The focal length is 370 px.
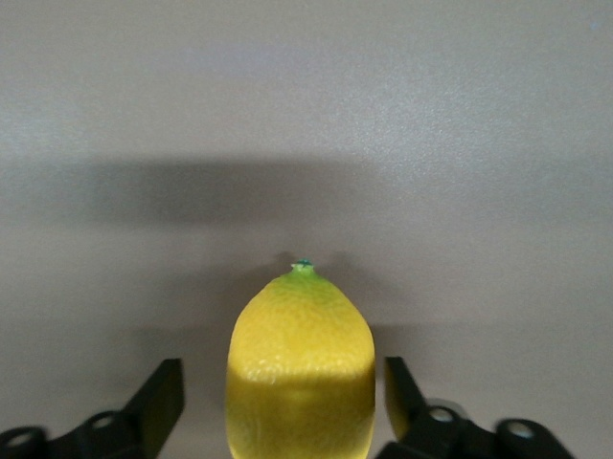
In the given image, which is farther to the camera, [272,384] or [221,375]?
[221,375]

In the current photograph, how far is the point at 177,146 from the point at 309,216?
6.5cm

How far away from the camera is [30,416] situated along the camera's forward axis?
18.7 centimetres

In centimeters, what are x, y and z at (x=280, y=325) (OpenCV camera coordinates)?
(-1.0, 3.2, 12.6)

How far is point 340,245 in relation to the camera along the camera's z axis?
0.167 meters

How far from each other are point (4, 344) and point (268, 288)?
0.464ft

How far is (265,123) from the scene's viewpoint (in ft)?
0.520

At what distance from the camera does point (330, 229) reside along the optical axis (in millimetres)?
166

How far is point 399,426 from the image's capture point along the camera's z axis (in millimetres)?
124

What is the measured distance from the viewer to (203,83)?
0.513 ft

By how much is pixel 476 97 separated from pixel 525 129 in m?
0.025

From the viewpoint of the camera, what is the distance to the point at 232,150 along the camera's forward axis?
0.528ft

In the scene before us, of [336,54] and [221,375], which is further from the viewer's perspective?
[221,375]

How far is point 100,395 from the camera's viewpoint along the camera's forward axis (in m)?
0.184

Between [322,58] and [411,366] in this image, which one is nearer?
[322,58]

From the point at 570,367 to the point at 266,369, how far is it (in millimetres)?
150

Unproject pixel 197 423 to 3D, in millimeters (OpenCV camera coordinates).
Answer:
(-56, 97, 185)
